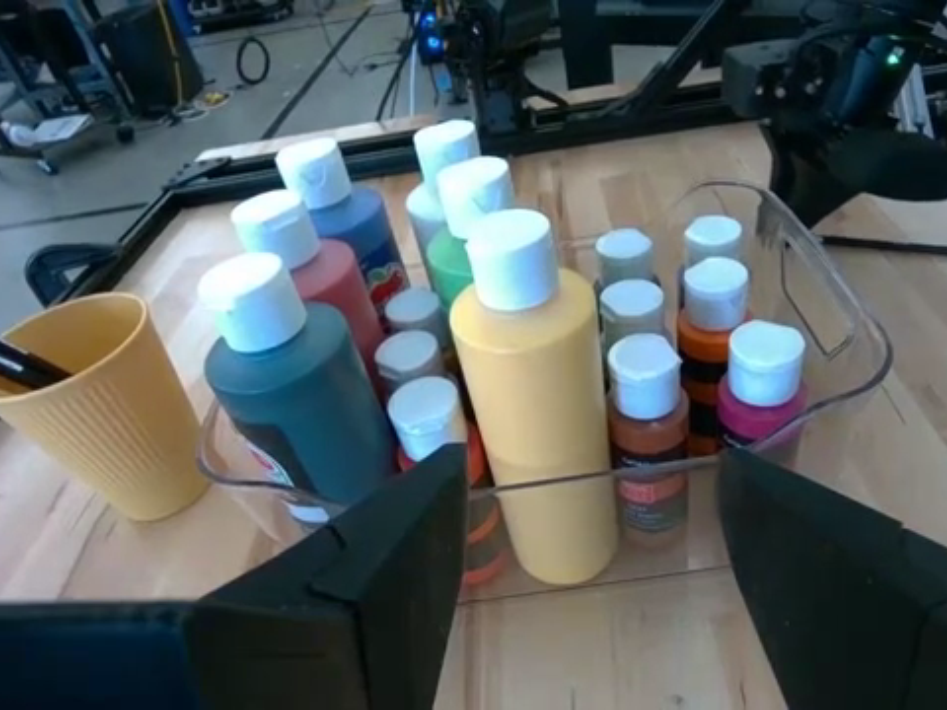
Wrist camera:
What is the fingertip distance to the cup near (107, 421)? Round it. Answer: 0.29m
